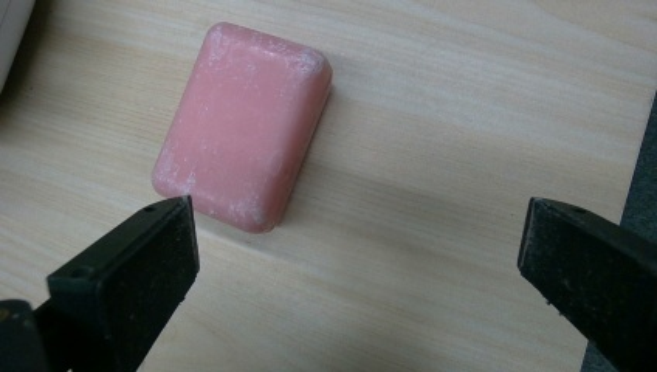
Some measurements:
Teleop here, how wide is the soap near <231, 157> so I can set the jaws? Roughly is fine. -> approximately 5 cm
